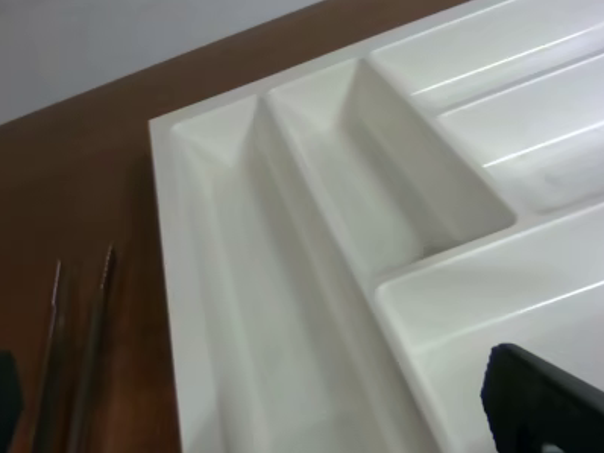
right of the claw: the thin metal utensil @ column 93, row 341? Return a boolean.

false

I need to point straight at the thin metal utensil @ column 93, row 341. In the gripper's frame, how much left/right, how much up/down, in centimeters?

10.0 cm left, then 14.3 cm down

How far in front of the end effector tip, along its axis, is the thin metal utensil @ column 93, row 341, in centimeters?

16.6 cm

